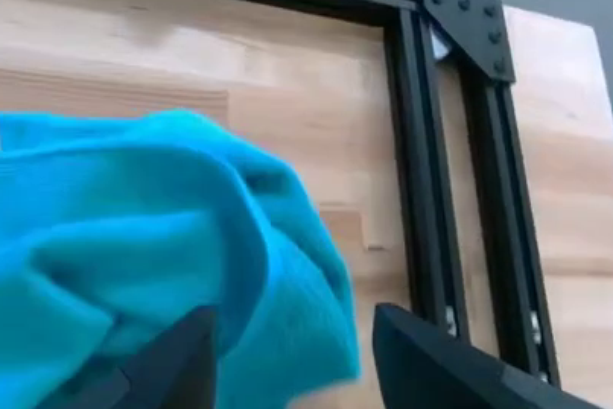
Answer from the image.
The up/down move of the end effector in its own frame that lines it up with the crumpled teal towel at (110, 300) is 3.4 cm down.
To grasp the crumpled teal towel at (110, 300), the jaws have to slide left.
